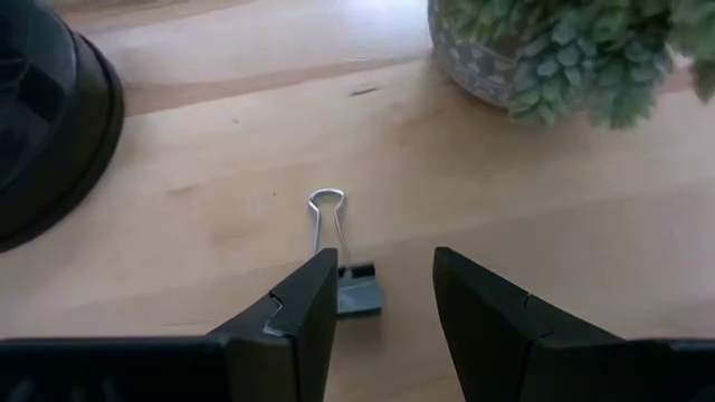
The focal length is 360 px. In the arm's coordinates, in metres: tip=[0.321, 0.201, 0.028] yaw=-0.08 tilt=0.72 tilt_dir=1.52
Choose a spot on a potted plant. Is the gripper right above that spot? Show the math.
Potted plant: at (559, 56)
Going straight down, the gripper lands at: (388, 285)
Gap right in the image: about 0.046 m
Gap up in the image: about 0.052 m
Image right, in the arm's axes = (cos(yaw), sin(yaw)) = (cos(-0.08), sin(-0.08)) = (0.997, -0.080)
Image up, in the arm's axes = (-sin(yaw), cos(yaw)) = (0.080, 0.997)
Move = gap right * image right + gap up * image up = 0.046 * (0.997, -0.080) + 0.052 * (0.080, 0.997) = (0.050, 0.048) m
Goal = tip + move = (0.321, 0.201) + (0.050, 0.048) = (0.371, 0.249) m
Distance to move = sqrt(0.050^2 + 0.048^2) = 0.069 m
Lined up (within 0.02 m)? 0.069 >= 0.02, so no
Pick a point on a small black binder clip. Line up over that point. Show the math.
Small black binder clip: at (355, 293)
Going straight down, the gripper lands at: (388, 285)
Gap right in the image: about -0.013 m
Gap up in the image: about -0.004 m
Image right, in the arm's axes = (cos(yaw), sin(yaw)) = (cos(-0.08), sin(-0.08)) = (0.997, -0.080)
Image up, in the arm's axes = (-sin(yaw), cos(yaw)) = (0.080, 0.997)
Move = gap right * image right + gap up * image up = -0.013 * (0.997, -0.080) + (-0.004) * (0.080, 0.997) = (-0.013, -0.003) m
Goal = tip + move = (0.321, 0.201) + (-0.013, -0.003) = (0.308, 0.198) m
Distance to move = sqrt((-0.013)^2 + (-0.003)^2) = 0.013 m
Lined up already (within 0.02 m)? 0.013 < 0.02, so yes
